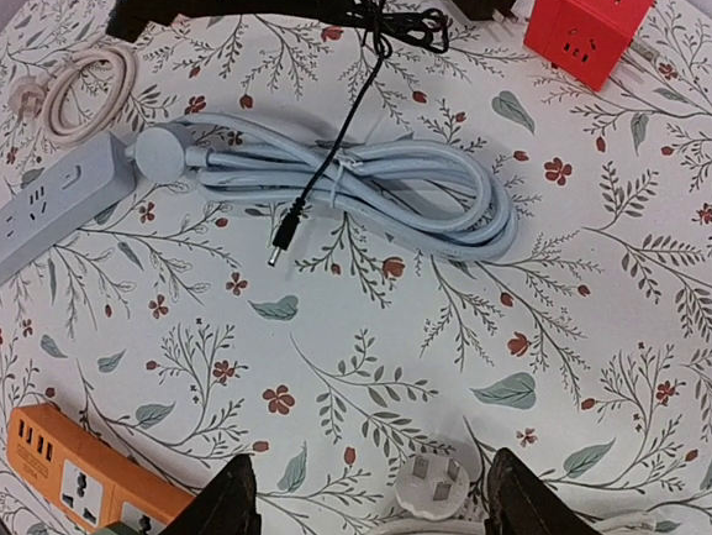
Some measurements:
> please estimate depth for point column 394, row 90
~9.4 inches
> In terms of distance to the camera, which is greater: point column 383, row 95 or point column 109, row 93?
point column 109, row 93
> From the viewpoint of this shot, is point column 395, row 235 under 4 inches away?
no
> Less than 5 inches from the camera: is that where point column 539, row 185 is?
no
> Tell me how far into the scene point column 15, row 245 sits, measured from the camera.
~9.2 inches
> How far into the scene is point column 699, row 358, counting from the camera?
~7.3 inches
